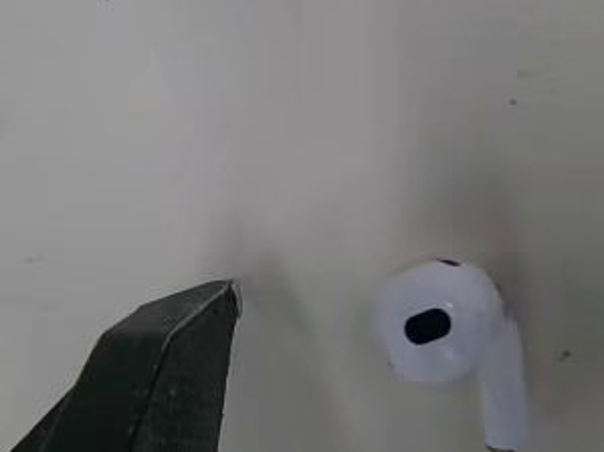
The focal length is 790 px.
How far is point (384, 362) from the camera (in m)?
0.107
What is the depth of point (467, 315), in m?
0.104
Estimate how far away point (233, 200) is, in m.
0.102
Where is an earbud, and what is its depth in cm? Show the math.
Pixel: (443, 321)
Edge pixels: (416, 382), (518, 331)
Span in the image = √((518 - 416)² + (382 - 331)²) = 114 px
True span ≈ 1.5 cm
Depth = focal length × true span / span in the image = 790 × 1.5 / 114 = 10.4 cm
